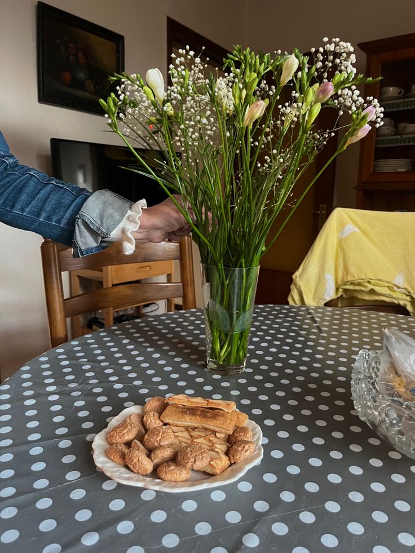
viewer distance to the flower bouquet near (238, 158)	120.1 centimeters
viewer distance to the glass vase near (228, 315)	119.7 centimeters
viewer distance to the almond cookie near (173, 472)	88.9 centimeters
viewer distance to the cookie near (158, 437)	94.0 centimeters
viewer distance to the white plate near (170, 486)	87.5 centimeters
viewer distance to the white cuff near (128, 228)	123.6 centimeters
